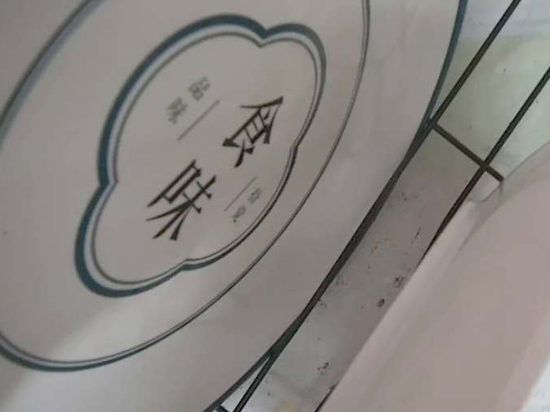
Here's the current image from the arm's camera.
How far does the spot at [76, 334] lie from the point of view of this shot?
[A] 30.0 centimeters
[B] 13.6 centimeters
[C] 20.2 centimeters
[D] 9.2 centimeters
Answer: [B] 13.6 centimeters
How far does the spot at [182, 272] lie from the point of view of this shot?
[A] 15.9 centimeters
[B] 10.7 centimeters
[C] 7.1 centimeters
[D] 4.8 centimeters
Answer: [A] 15.9 centimeters
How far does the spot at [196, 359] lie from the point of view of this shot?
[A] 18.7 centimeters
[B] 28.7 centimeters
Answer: [A] 18.7 centimeters
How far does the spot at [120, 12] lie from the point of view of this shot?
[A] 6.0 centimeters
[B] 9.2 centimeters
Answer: [B] 9.2 centimeters
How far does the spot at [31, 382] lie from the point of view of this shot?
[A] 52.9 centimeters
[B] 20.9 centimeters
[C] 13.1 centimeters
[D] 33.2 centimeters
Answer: [C] 13.1 centimeters
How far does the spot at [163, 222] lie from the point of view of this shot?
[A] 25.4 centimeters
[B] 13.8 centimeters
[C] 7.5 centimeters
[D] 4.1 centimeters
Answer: [B] 13.8 centimeters
